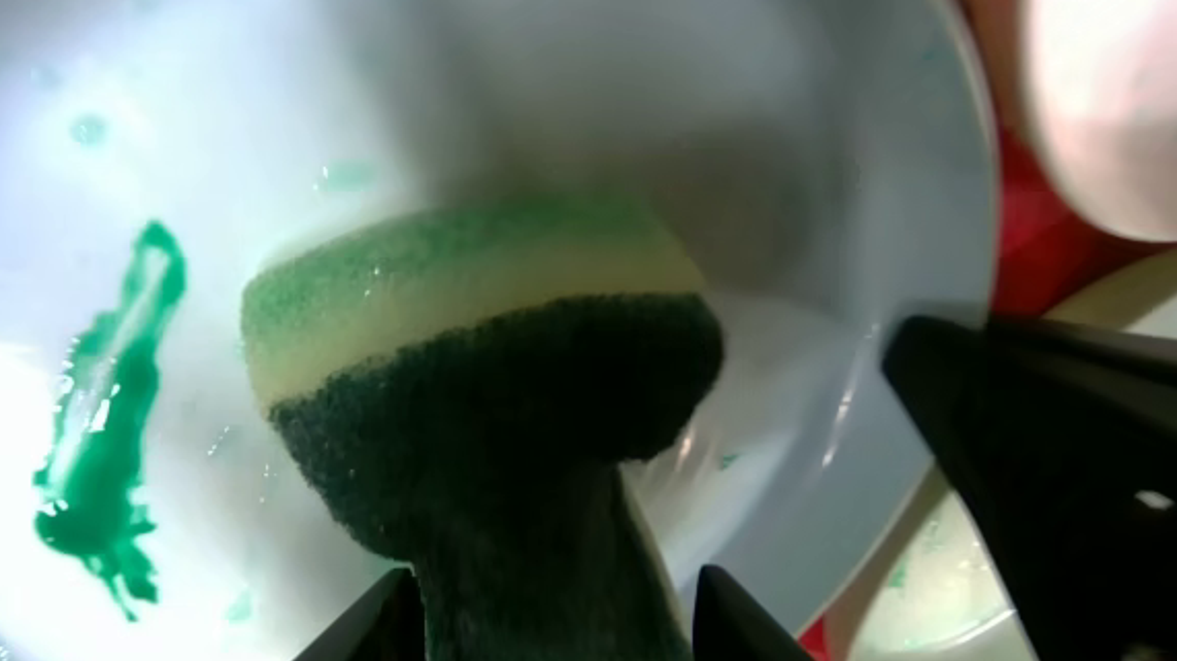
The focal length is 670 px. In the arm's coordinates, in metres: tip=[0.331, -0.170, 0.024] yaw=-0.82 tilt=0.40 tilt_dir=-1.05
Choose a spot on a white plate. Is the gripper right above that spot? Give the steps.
White plate: at (108, 114)
Going straight down, the gripper lands at: (553, 601)
Gap right in the image ≈ -0.040 m
Gap up in the image ≈ 0.064 m
Image right, in the arm's axes = (cos(yaw), sin(yaw)) = (cos(-0.82), sin(-0.82)) = (0.682, -0.731)
Image up, in the arm's axes = (-sin(yaw), cos(yaw)) = (0.731, 0.682)
Move = gap right × image right + gap up × image up = -0.040 × (0.682, -0.731) + 0.064 × (0.731, 0.682) = (0.020, 0.073) m
New position = tip + move = (0.331, -0.170) + (0.020, 0.073) = (0.351, -0.097) m
Distance to move = √(0.020² + 0.073²) = 0.076 m
Lined up (within 0.02 m)? 0.076 ≥ 0.02, so no
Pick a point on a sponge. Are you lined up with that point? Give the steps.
Sponge: at (483, 342)
Going straight down, the gripper lands at: (553, 601)
Gap right in the image ≈ -0.008 m
Gap up in the image ≈ 0.044 m
Image right, in the arm's axes = (cos(yaw), sin(yaw)) = (cos(-0.82), sin(-0.82)) = (0.682, -0.731)
Image up, in the arm's axes = (-sin(yaw), cos(yaw)) = (0.731, 0.682)
Move = gap right × image right + gap up × image up = -0.008 × (0.682, -0.731) + 0.044 × (0.731, 0.682) = (0.027, 0.036) m
New position = tip + move = (0.331, -0.170) + (0.027, 0.036) = (0.358, -0.134) m
Distance to move = √(0.027² + 0.036²) = 0.045 m
Lined up (within 0.02 m)? 0.045 ≥ 0.02, so no
